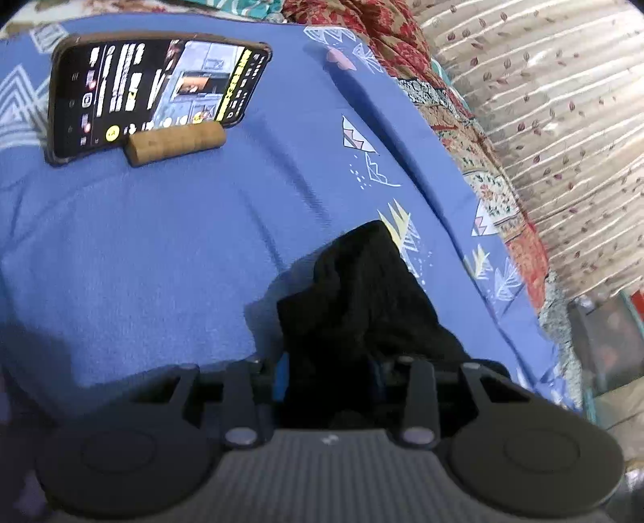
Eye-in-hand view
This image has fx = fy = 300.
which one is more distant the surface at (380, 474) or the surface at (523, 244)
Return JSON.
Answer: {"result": "surface at (523, 244)"}
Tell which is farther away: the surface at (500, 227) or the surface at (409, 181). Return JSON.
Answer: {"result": "surface at (500, 227)"}
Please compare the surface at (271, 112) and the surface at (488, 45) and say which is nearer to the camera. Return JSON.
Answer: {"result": "surface at (271, 112)"}
